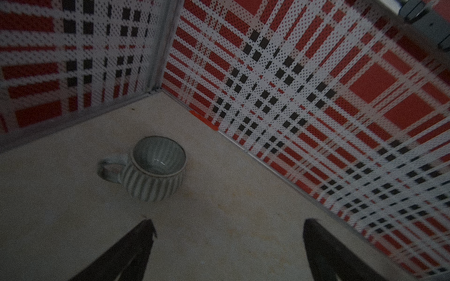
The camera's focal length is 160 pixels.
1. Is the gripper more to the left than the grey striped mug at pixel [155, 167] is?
No.
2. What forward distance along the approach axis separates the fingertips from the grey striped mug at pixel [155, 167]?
About 0.189 m.
